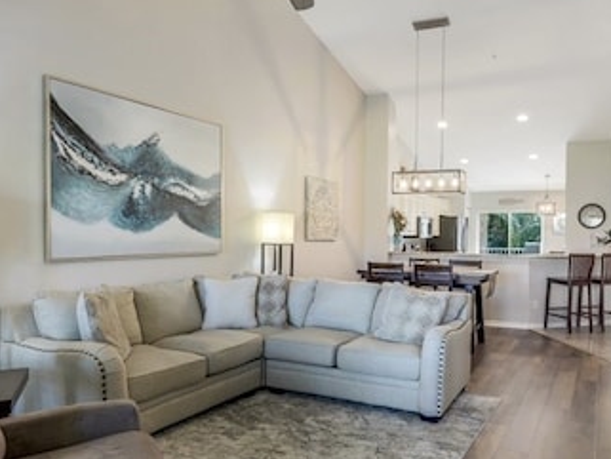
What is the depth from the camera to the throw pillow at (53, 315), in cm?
318.8
